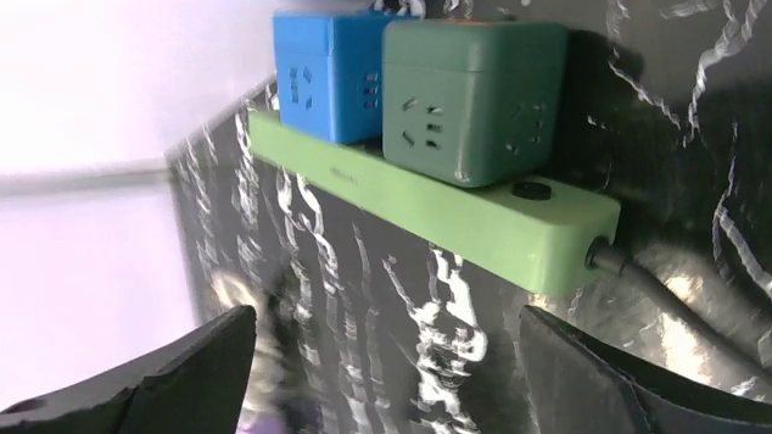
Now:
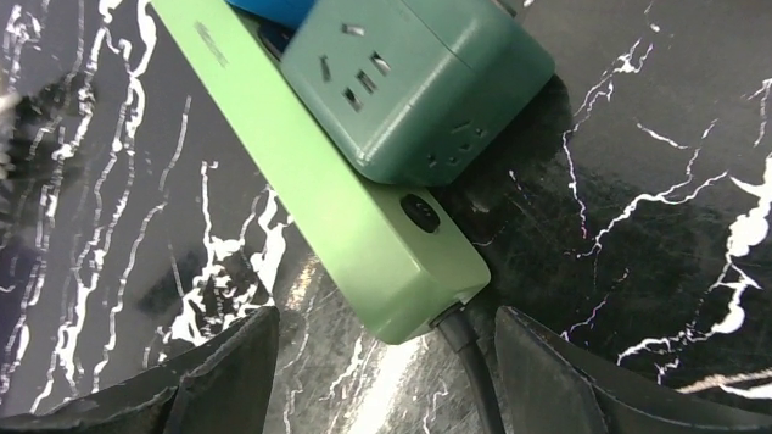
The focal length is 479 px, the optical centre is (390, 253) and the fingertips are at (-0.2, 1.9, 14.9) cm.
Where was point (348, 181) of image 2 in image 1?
[465, 198]
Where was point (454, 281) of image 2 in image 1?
[581, 221]
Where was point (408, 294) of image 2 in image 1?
[550, 249]
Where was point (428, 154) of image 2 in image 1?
[506, 146]
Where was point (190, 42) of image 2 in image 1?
[333, 183]
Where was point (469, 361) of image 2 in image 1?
[639, 278]
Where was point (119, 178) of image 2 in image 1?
[342, 310]
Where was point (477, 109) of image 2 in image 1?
[520, 93]
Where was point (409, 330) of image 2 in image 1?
[571, 277]
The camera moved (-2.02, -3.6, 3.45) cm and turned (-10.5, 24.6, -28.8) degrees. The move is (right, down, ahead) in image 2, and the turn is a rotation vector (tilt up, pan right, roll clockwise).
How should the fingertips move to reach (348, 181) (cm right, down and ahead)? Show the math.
Match in image 1: (465, 198)
Lens distortion: small
Without the rotation = (465, 198) rotated by (10.5, -24.6, 28.8) degrees = (304, 100)
Parallax in y = 100 - 181 = -81 px
Pixels from centre = 100 - 253 = -153 px
Depth = (focal length × move down - pixels from centre × move ahead) / parallax = (479 × (-3.6) - (-153) × 3.45) / (-81) = (-1724.4 - (-527.85)) / (-81) = -1196.55 / (-81) = 14.8 cm
Right of the camera = (x - centre x) × depth / focal length = (348 - 390) × 14.8 / 479 = -1.3 cm
Down from the camera = (y - centre y) × depth / focal length = (181 - 253) × 14.8 / 479 = -2.2 cm
Offset = (right, down, depth) - fingertips = (-1.3, -2.2, 14.8) - (-0.2, 1.9, 14.9) = (-1.1, -4.1, -0.1) cm
Would the fingertips close on that exact spot? no
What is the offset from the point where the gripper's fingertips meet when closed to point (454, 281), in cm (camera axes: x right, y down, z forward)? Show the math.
Match in image 1: (581, 221)
Lens distortion: small
Without the rotation = (581, 221) rotated by (10.5, -24.6, 28.8) degrees = (388, 181)
Parallax in y = 181 - 281 = -100 px
Pixels from centre = 181 - 253 = -72 px
Depth = (focal length × move down - pixels from centre × move ahead) / parallax = (479 × (-3.6) - (-72) × 3.45) / (-100) = (-1724.4 - (-248.4)) / (-100) = -1476 / (-100) = 14.8 cm
Right of the camera = (x - centre x) × depth / focal length = (454 - 390) × 14.8 / 479 = 2.0 cm
Down from the camera = (y - centre y) × depth / focal length = (281 - 253) × 14.8 / 479 = 0.9 cm
Offset = (right, down, depth) - fingertips = (2.0, 0.9, 14.8) - (-0.2, 1.9, 14.9) = (2.2, -1.0, -0.1) cm
Would the fingertips close on that exact spot? maybe
